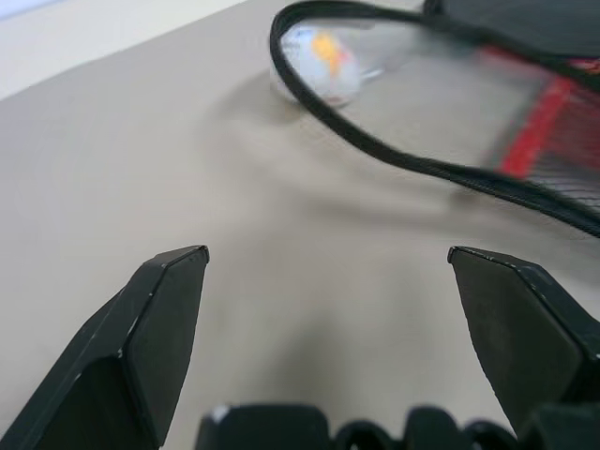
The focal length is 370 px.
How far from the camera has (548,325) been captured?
6.5 cm

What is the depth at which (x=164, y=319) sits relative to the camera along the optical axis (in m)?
0.071

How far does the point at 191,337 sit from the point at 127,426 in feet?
0.089

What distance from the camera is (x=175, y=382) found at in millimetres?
77

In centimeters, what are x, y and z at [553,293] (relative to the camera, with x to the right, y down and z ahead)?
(4.8, 1.3, 6.9)

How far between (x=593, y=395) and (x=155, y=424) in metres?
0.075

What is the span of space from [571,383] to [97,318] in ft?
0.267

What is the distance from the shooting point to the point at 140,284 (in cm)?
7.1

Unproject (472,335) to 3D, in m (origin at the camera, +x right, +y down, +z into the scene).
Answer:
(0.043, 0.027, 0.092)

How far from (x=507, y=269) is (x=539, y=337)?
0.016 m

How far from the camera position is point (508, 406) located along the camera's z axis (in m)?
0.076

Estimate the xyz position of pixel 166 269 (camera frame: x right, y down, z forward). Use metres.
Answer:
(-0.027, 0.009, 0.075)

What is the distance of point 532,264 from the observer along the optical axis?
0.253ft

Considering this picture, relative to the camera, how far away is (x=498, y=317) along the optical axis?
0.080m

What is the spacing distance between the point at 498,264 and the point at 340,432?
0.050 m

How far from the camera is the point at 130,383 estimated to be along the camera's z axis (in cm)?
6.0

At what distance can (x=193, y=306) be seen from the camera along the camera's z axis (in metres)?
0.091
